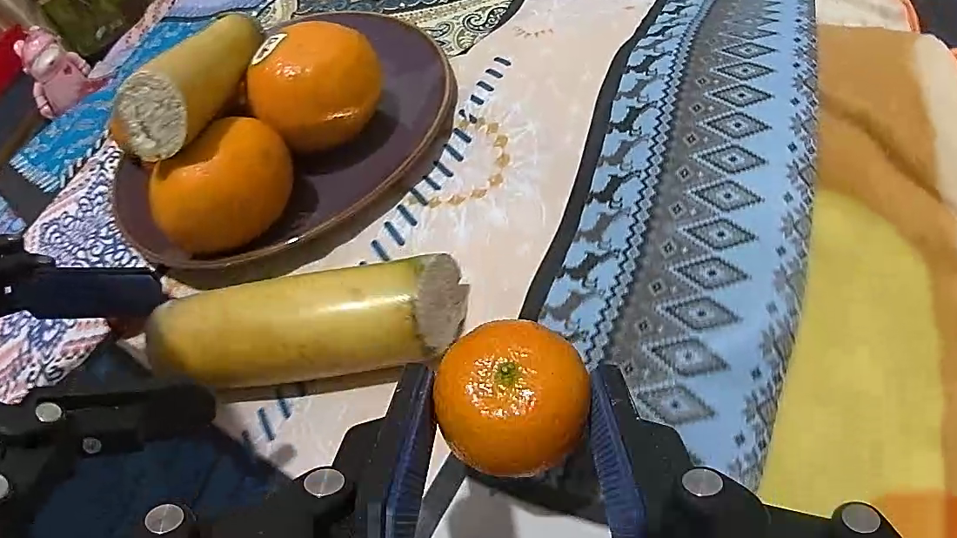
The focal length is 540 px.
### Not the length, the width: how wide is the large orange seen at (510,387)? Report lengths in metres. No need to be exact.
0.03 m

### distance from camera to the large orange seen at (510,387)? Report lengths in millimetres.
104 mm

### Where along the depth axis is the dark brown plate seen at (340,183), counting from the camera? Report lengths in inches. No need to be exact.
9 in

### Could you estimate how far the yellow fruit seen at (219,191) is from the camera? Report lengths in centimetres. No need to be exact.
18 cm

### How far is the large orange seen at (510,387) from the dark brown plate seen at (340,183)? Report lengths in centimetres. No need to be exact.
16 cm

